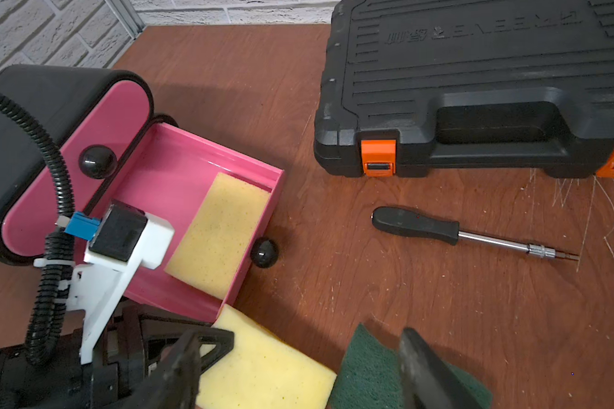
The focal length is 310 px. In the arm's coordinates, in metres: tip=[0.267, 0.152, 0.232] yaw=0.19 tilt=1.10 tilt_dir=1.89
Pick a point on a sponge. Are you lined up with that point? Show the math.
Sponge: pixel (265, 390)
Where the gripper would land if lowered vertically: (359, 389)
Offset right in the image ~ -0.080 m
Offset up in the image ~ -0.001 m
Image right, in the arm's axes = (cos(yaw), sin(yaw)) = (cos(0.19), sin(0.19)) = (0.982, 0.189)
Image up, in the arm's axes = (-sin(yaw), cos(yaw)) = (-0.189, 0.982)
Move = offset right * image right + offset up * image up = -0.080 * (0.982, 0.189) + (-0.001) * (-0.189, 0.982) = (-0.078, -0.016) m
New position = tip + move = (0.267, 0.152) + (-0.078, -0.016) = (0.189, 0.136) m
Length of the move = sqrt((-0.078)**2 + (-0.016)**2) = 0.080 m
Lined up (within 0.02 m)? 0.080 >= 0.02, so no
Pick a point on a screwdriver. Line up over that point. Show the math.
Screwdriver: pixel (397, 221)
Where the gripper would land if lowered vertically: (359, 389)
Offset right in the image ~ 0.052 m
Offset up in the image ~ 0.138 m
Image right, in the arm's axes = (cos(yaw), sin(yaw)) = (cos(0.19), sin(0.19)) = (0.982, 0.189)
Image up, in the arm's axes = (-sin(yaw), cos(yaw)) = (-0.189, 0.982)
Move = offset right * image right + offset up * image up = 0.052 * (0.982, 0.189) + 0.138 * (-0.189, 0.982) = (0.025, 0.145) m
New position = tip + move = (0.267, 0.152) + (0.025, 0.145) = (0.292, 0.297) m
Length of the move = sqrt(0.025**2 + 0.145**2) = 0.147 m
Lined up already (within 0.02 m)? 0.147 >= 0.02, so no
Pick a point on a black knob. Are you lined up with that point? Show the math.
Black knob: pixel (96, 158)
Where the gripper would land if lowered vertically: (359, 389)
Offset right in the image ~ -0.216 m
Offset up in the image ~ 0.161 m
Image right, in the arm's axes = (cos(yaw), sin(yaw)) = (cos(0.19), sin(0.19)) = (0.982, 0.189)
Image up, in the arm's axes = (-sin(yaw), cos(yaw)) = (-0.189, 0.982)
Move = offset right * image right + offset up * image up = -0.216 * (0.982, 0.189) + 0.161 * (-0.189, 0.982) = (-0.243, 0.117) m
New position = tip + move = (0.267, 0.152) + (-0.243, 0.117) = (0.024, 0.269) m
Length of the move = sqrt((-0.243)**2 + 0.117**2) = 0.270 m
Lined up (within 0.02 m)? 0.270 >= 0.02, so no
